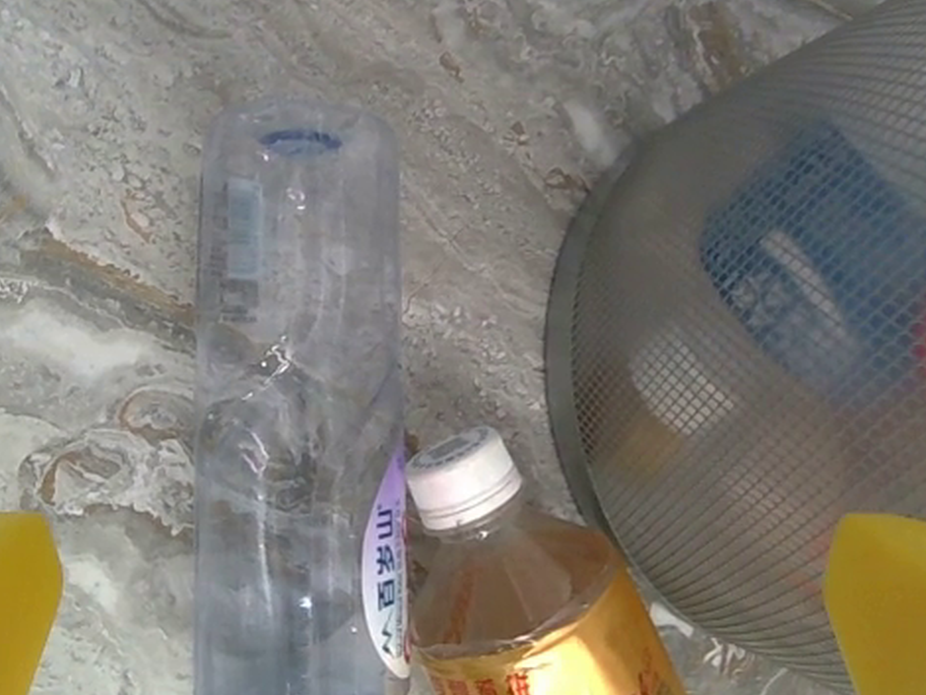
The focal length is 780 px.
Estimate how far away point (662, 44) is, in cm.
32.0
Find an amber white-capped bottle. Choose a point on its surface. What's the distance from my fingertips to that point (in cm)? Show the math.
Where the fingertips would meet: at (440, 557), depth ≈ 9.3 cm
Amber white-capped bottle: at (529, 611), depth ≈ 20.0 cm
Forward = object depth − fingertip depth = 20.0 − 9.3 = 10.7 cm
Right of the fingertips ≈ 2.5 cm
Down from the fingertips ≈ 5.4 cm
Distance = √(forward² + right² + down²) = √(10.7² + 2.5² + 5.4²) = 12.2 cm
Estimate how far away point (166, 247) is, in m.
0.228
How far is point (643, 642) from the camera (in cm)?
20.7
